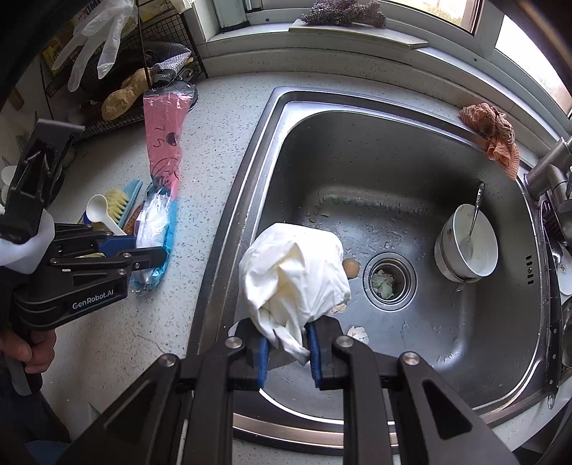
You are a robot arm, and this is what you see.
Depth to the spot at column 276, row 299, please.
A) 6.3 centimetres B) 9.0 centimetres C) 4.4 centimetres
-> B) 9.0 centimetres
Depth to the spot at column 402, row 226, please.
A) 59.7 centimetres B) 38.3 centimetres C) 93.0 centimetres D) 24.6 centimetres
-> B) 38.3 centimetres
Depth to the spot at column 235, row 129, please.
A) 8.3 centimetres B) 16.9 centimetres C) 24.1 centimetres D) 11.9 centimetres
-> C) 24.1 centimetres
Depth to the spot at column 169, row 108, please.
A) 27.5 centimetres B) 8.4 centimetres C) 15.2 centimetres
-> C) 15.2 centimetres
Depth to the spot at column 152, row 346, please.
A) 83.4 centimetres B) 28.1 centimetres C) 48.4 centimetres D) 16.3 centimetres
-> D) 16.3 centimetres
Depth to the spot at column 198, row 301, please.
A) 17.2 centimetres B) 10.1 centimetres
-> A) 17.2 centimetres
